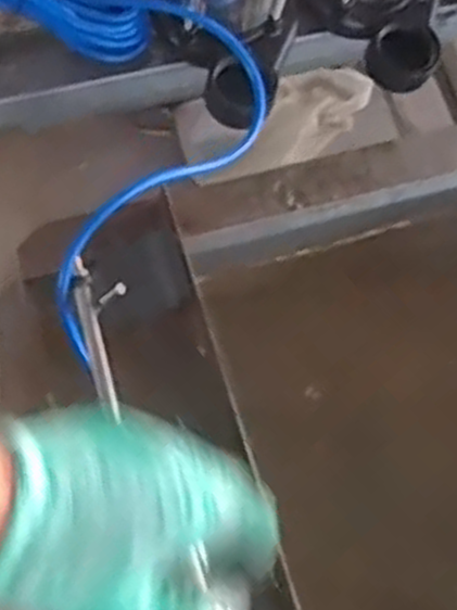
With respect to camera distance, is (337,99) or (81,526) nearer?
(81,526)

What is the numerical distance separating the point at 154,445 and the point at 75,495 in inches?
2.05

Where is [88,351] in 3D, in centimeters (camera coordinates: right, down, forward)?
(-9.1, 3.0, 56.0)

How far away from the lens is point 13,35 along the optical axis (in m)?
0.70

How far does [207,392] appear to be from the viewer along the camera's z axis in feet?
2.00

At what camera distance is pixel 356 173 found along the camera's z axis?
0.70m

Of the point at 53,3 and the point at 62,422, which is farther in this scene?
the point at 53,3

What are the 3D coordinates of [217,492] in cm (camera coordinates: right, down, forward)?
(-0.5, 8.4, 39.9)

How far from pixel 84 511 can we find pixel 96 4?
433 millimetres

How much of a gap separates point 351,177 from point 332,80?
2.369 feet

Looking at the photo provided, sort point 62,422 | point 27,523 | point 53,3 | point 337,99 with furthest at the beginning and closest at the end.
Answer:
point 337,99, point 53,3, point 62,422, point 27,523

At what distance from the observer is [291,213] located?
0.68 m

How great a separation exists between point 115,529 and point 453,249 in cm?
54.7

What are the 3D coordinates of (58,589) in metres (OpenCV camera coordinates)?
(-0.069, 0.115, 0.358)

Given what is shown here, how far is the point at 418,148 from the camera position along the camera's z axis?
0.71 metres

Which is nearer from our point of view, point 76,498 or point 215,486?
point 76,498

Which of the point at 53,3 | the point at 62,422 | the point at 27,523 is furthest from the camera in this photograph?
the point at 53,3

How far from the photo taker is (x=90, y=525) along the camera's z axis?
1.179 ft

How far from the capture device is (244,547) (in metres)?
0.40

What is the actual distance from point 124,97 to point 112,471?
1.428 feet

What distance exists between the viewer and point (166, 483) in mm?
379

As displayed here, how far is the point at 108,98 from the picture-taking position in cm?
72.4

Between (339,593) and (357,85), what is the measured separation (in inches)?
34.05
